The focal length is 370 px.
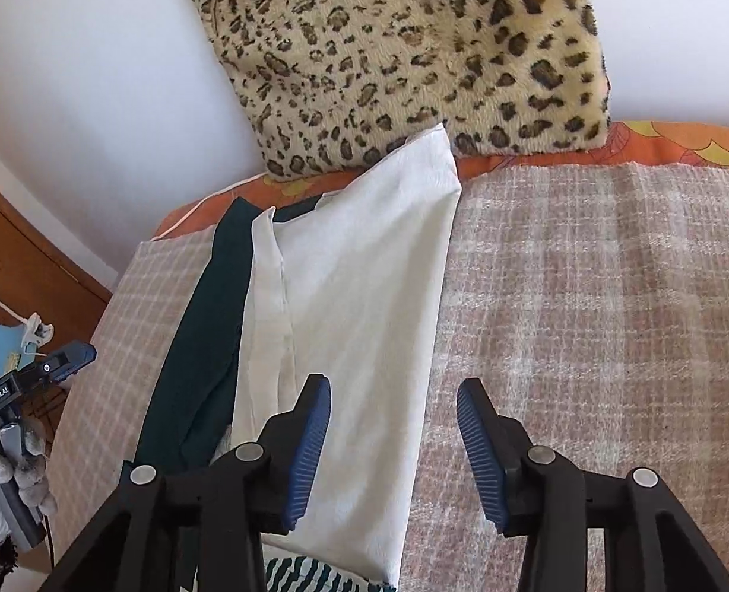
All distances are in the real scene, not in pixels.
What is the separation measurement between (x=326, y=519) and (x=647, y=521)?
6.35 inches

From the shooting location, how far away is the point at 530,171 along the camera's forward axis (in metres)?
0.23

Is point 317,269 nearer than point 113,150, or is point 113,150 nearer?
point 317,269

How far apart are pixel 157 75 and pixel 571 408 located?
65.0cm

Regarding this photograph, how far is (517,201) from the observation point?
0.23 metres

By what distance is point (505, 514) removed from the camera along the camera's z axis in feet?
0.20

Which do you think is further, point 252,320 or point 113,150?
point 113,150

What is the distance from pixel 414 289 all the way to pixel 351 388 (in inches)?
2.82

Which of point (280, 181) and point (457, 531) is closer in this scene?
point (457, 531)

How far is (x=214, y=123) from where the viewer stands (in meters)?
0.50

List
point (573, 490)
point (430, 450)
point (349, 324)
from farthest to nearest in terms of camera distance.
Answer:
point (349, 324)
point (430, 450)
point (573, 490)

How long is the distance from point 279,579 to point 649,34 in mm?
500

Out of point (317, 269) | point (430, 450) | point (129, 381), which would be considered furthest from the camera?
point (129, 381)

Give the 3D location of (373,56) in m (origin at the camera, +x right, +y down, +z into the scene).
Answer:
(0.004, -0.201, 0.259)

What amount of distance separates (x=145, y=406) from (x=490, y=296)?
1.079ft

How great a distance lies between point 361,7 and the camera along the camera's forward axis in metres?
0.23

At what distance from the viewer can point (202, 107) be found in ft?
1.55

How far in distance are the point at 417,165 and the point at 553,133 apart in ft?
0.35

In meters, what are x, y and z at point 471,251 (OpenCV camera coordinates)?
(0.066, -0.027, 0.219)

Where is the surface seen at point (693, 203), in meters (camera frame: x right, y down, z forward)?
(0.206, -0.058, 0.154)

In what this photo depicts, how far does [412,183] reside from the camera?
0.26 metres

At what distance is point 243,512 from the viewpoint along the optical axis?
0.207 ft

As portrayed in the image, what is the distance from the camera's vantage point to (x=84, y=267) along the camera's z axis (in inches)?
54.32
